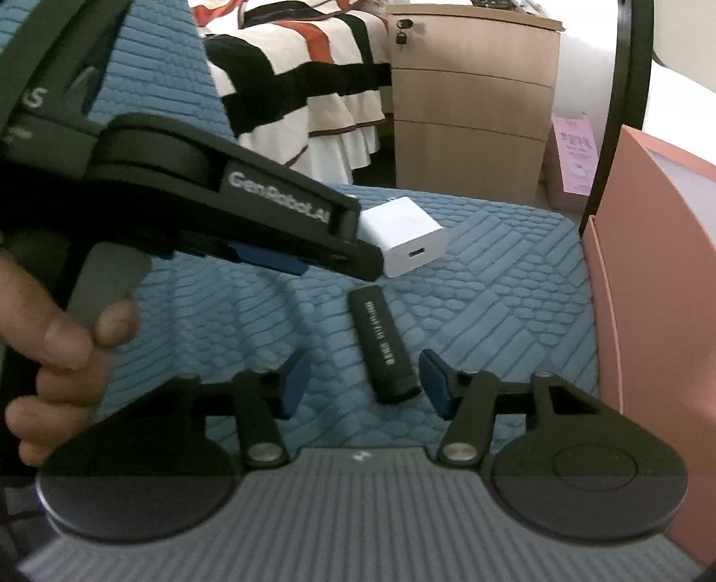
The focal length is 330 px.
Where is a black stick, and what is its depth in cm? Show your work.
Location: (383, 347)
Edge pixels: (361, 352), (401, 336)
Apparent size = √((401 - 361)² + (352 - 336)²) = 43 px
Physical size ≈ 2.5 cm
Depth = focal length × physical size / apparent size = 330 × 2.5 / 43 = 19.2 cm
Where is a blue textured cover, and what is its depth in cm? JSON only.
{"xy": [492, 287], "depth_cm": 22.1}
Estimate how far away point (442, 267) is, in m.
0.241
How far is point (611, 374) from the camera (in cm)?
14.5
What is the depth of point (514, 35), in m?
0.526
